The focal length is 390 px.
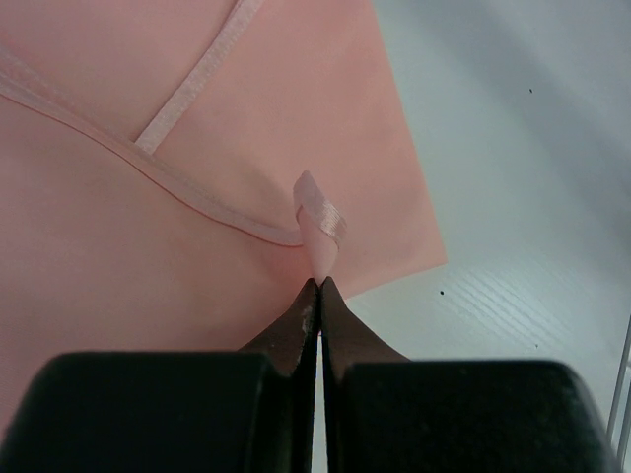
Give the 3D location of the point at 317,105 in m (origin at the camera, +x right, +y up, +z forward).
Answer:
(-0.002, 0.068, 0.200)

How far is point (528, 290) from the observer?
0.842 feet

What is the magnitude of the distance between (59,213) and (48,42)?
0.220 ft

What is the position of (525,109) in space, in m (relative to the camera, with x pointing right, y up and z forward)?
(0.150, 0.095, 0.282)

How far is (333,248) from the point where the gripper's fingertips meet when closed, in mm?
21

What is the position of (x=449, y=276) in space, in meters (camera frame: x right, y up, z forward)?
(0.075, -0.022, 0.225)

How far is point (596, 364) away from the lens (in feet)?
0.917

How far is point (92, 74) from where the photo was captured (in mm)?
153

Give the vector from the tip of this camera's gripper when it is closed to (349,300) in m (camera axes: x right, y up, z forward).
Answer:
(0.016, -0.012, 0.043)

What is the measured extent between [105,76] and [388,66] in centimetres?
15.0

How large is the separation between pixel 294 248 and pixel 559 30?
0.311 meters

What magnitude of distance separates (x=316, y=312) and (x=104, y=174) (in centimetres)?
10.2

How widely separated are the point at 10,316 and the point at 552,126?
348 millimetres

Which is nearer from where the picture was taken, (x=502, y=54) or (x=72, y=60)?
(x=72, y=60)

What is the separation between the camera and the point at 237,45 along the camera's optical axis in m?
0.184

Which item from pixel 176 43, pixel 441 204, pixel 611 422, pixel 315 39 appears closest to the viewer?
pixel 176 43

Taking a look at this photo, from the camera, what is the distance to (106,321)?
0.470ft

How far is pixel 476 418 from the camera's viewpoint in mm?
32

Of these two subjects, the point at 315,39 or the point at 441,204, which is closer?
the point at 315,39

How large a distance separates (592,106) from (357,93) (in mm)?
243

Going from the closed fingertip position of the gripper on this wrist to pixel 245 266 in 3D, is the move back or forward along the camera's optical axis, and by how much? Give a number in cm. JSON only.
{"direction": "forward", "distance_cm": 2.1}

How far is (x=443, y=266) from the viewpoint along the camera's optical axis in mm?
224

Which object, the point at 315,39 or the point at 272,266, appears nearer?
the point at 272,266

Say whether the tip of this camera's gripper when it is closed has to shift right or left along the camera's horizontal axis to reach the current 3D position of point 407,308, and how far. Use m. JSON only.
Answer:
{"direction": "right", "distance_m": 0.048}

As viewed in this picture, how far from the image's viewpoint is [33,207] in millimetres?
138

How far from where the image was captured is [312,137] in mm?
195

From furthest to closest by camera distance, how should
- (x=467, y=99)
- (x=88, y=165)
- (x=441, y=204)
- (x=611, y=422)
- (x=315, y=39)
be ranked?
(x=611, y=422), (x=467, y=99), (x=441, y=204), (x=315, y=39), (x=88, y=165)
